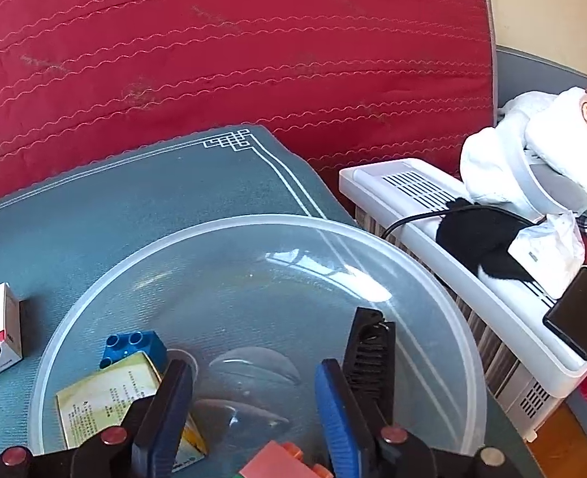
### Please report the distance between the lens and the surface at <107, 133>.
53.5 centimeters

### i need the depth for the surface at <362, 254>
20.9 centimeters

### i need the depth for the surface at <46, 139>
49.0 centimeters

### Please determine whether the surface at <388, 7> is closer to the camera than the surface at <125, 340>. (yes/no)
No

### Who is nearer to the camera, the surface at <68, 209> or the surface at <435, 256>?
The surface at <68, 209>

### What's the distance between the surface at <125, 340> and the surface at <435, 256>?
39.6 centimeters

### Say how far the surface at <107, 133> is from the surface at <362, 254>.
52.9 centimeters

